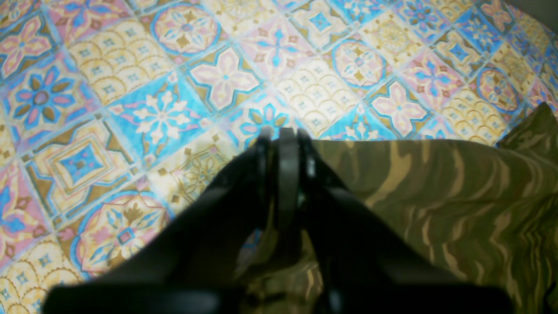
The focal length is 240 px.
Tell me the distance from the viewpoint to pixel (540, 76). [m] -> 0.411
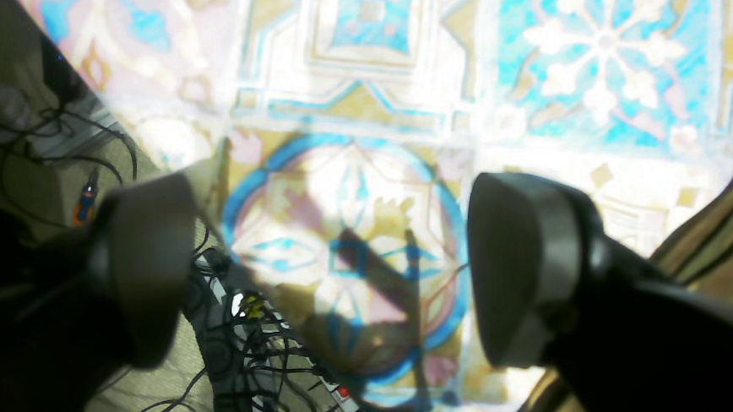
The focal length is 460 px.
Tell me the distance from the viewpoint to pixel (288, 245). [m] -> 0.155
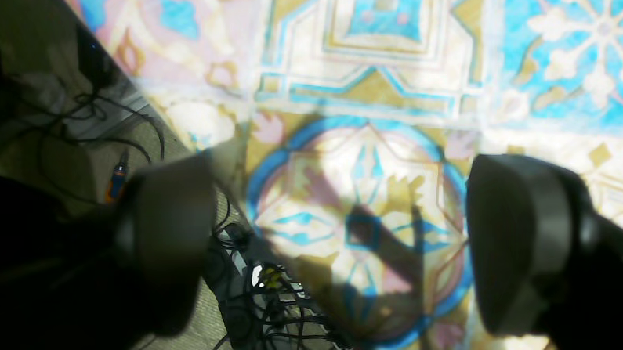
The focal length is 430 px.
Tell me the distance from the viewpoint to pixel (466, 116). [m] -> 0.163
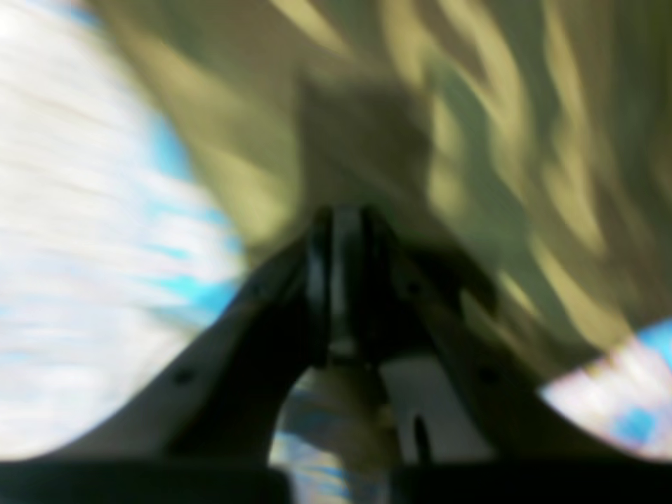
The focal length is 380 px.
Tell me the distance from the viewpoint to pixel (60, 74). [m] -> 0.154
